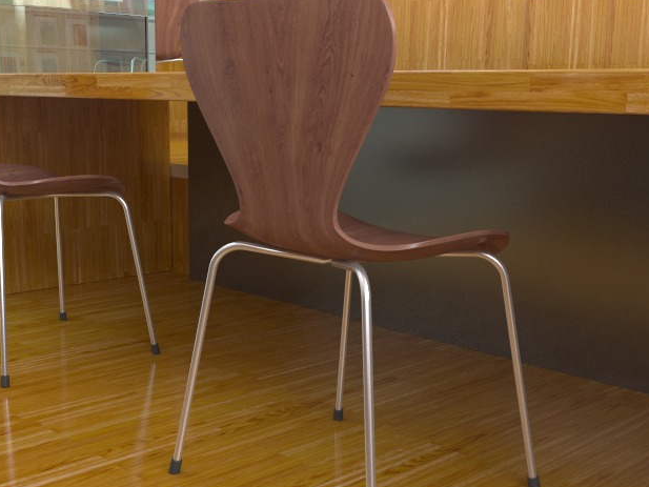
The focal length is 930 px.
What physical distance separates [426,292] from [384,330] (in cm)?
16

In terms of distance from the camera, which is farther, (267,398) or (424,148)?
(424,148)

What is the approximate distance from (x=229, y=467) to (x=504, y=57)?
1304 mm

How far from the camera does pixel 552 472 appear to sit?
4.77 ft

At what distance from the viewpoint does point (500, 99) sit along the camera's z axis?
1177 millimetres

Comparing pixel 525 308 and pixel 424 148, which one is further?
pixel 424 148

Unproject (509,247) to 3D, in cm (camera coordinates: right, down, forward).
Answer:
(40, 1, 205)

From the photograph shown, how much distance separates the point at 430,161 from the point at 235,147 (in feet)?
3.24

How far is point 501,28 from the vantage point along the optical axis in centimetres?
229

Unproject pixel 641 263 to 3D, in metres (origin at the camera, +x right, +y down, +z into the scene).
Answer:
(0.62, 0.04, 1.84)

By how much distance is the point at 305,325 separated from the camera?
2338 millimetres

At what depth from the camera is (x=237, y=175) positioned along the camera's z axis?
1.28 metres

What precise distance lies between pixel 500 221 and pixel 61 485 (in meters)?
1.12

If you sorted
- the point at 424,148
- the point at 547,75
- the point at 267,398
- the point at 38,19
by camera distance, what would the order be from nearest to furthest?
1. the point at 547,75
2. the point at 267,398
3. the point at 424,148
4. the point at 38,19

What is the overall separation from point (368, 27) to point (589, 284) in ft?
3.43

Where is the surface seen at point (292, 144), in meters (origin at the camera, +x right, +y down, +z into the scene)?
(-0.04, -0.12, 1.18)

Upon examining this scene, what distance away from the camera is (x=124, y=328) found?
2268mm

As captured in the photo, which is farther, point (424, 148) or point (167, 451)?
point (424, 148)

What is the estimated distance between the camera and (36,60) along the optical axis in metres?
2.69

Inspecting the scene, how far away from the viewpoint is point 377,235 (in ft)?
4.60

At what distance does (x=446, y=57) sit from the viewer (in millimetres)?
2414

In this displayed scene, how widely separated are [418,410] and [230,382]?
1.28 ft

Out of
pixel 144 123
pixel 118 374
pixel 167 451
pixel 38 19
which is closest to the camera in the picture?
pixel 167 451
